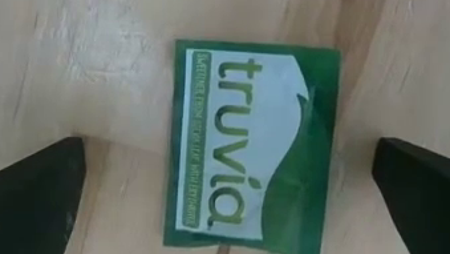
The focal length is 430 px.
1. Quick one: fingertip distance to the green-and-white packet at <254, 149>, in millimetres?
5 millimetres
